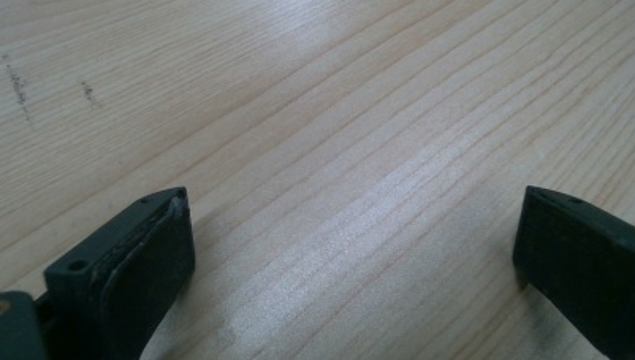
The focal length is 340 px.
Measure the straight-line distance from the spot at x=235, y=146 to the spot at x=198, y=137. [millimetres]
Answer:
14
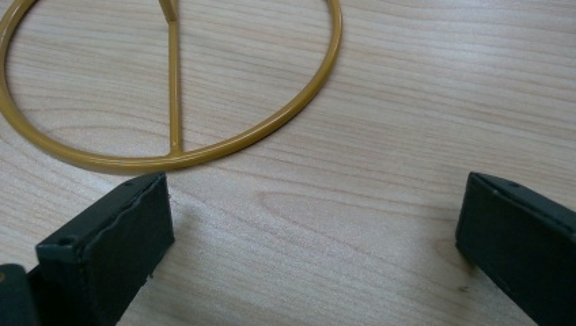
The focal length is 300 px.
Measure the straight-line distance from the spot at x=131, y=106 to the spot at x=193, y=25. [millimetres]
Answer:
57
